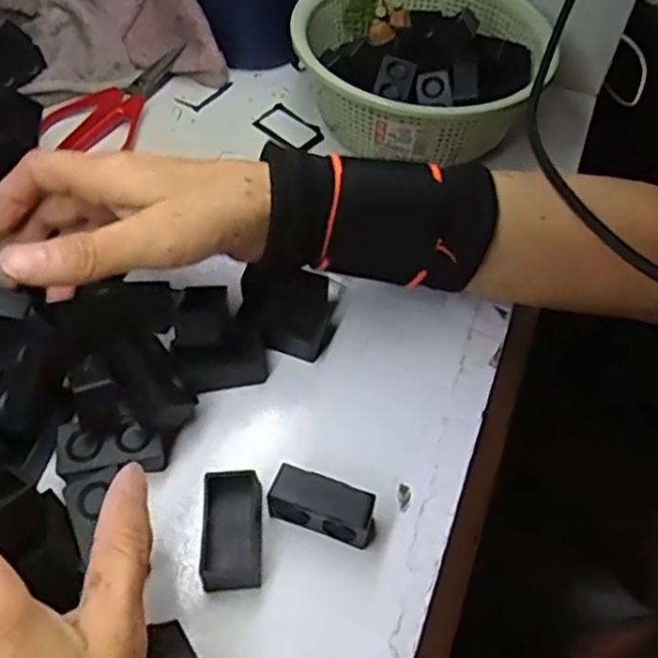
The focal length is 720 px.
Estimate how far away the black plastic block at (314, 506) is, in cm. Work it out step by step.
Edge pixels: (268, 490), (374, 528)
Physical size ≈ 4.6 cm
Size in pixels = sqrt((374 - 268)^2 + (528 - 490)^2) = 113 px
Depth = focal length * physical size / size in pixels = 720 * 4.6 / 113 = 29.3 cm
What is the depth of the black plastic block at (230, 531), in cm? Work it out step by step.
Edge pixels: (231, 471), (230, 591)
Physical size ≈ 4.9 cm
Size in pixels = sqrt((231 - 230)^2 + (591 - 471)^2) = 120 px
Depth = focal length * physical size / size in pixels = 720 * 4.9 / 120 = 29.4 cm
